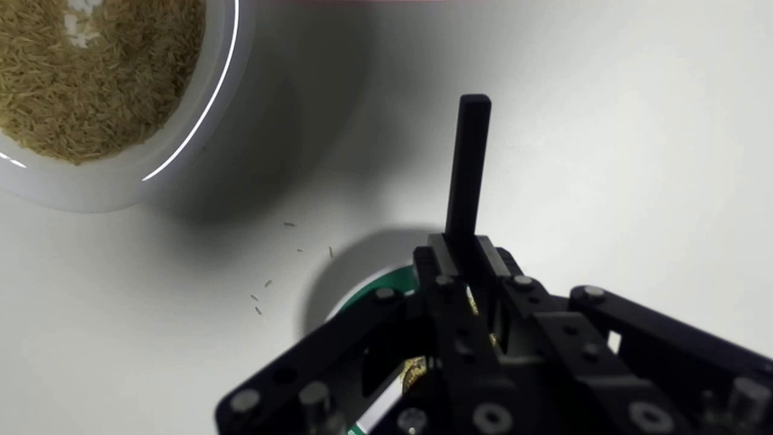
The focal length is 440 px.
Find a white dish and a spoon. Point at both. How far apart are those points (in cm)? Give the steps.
White dish: at (90, 186), depth ≈ 26.4 cm
Spoon: at (468, 164), depth ≈ 15.8 cm
Gap across the image ≈ 20.8 cm
Depth gap = 26.4 − 15.8 = 10.6 cm
Distance = √(gap across the image² + depth gap²) = √(20.8² + 10.6²) = 23.3 cm
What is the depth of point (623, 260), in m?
0.318
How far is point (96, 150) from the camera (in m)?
0.266
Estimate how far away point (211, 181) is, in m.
0.294
